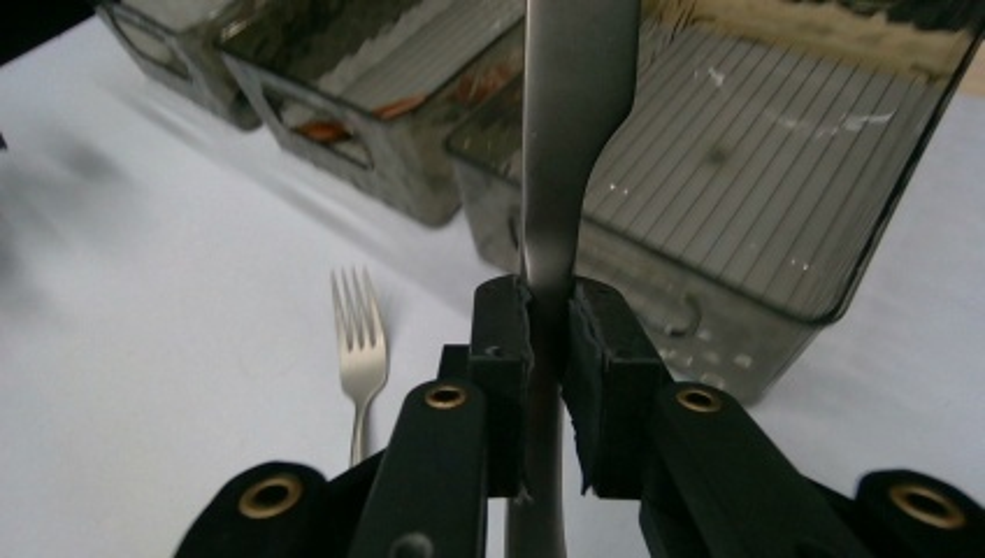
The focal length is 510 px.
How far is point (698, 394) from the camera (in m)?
0.070
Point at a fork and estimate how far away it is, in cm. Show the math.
Position in the image: (361, 333)
Opposite edges: (339, 368), (385, 364)
Apparent span = √((385 - 339)² + (368 - 364)²) = 46 px
Actual span ≈ 2.3 cm
Depth = focal length × actual span / apparent span = 510 × 2.3 / 46 = 25.5 cm
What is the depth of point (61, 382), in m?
0.266
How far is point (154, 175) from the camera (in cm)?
34.9
